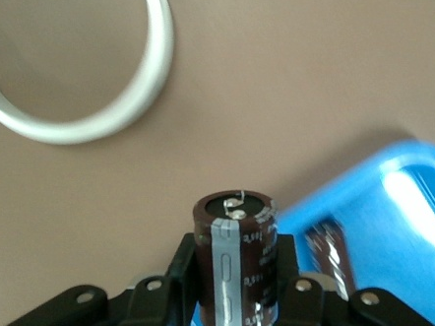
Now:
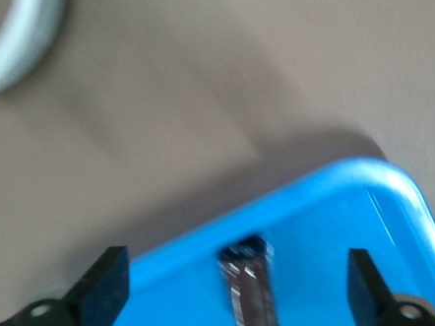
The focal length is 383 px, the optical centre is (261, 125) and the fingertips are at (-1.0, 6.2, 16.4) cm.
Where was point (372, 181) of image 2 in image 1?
[417, 161]
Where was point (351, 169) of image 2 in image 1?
[400, 153]
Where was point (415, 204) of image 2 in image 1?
out of view
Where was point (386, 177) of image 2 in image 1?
[427, 155]
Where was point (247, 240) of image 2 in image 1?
[323, 221]
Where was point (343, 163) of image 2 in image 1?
[393, 149]
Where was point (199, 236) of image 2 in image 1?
[290, 217]
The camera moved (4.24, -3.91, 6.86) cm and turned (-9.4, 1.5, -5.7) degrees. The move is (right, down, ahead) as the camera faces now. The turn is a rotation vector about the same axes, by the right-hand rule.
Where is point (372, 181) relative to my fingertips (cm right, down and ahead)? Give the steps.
Same point in image 1: (417, 161)
Lens distortion: small
Without the rotation = (417, 161) rotated by (9.4, -1.5, 5.7) degrees = (404, 113)
Parallax in y = 113 - 181 = -68 px
Pixels from centre = 113 - 125 = -12 px
Depth = (focal length * move down - pixels from centre * move ahead) / parallax = (383 * (-3.91) - (-12) * 6.86) / (-68) = (-1497.53 - (-82.32)) / (-68) = -1415.21 / (-68) = 20.8 cm
Right of the camera = (x - centre x) * depth / focal length = (372 - 261) * 20.8 / 383 = 6.0 cm
Down from the camera = (y - centre y) * depth / focal length = (181 - 125) * 20.8 / 383 = 3.0 cm
From the fingertips = (right, down, depth) - fingertips = (6.0, 3.0, 20.8) - (-1.0, 6.2, 16.4) = (7.0, -3.2, 4.4) cm
Between the fingers? no
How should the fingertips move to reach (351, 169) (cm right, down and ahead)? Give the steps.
Same point in image 1: (400, 153)
Lens distortion: small
Without the rotation = (400, 153) rotated by (9.4, -1.5, 5.7) degrees = (388, 103)
Parallax in y = 103 - 169 = -66 px
Pixels from centre = 103 - 125 = -22 px
Depth = (focal length * move down - pixels from centre * move ahead) / parallax = (383 * (-3.91) - (-22) * 6.86) / (-66) = (-1497.53 - (-150.92)) / (-66) = -1346.61 / (-66) = 20.4 cm
Right of the camera = (x - centre x) * depth / focal length = (351 - 261) * 20.4 / 383 = 4.8 cm
Down from the camera = (y - centre y) * depth / focal length = (169 - 125) * 20.4 / 383 = 2.3 cm
From the fingertips = (right, down, depth) - fingertips = (4.8, 2.3, 20.4) - (-1.0, 6.2, 16.4) = (5.8, -3.9, 4.0) cm
Between the fingers? no
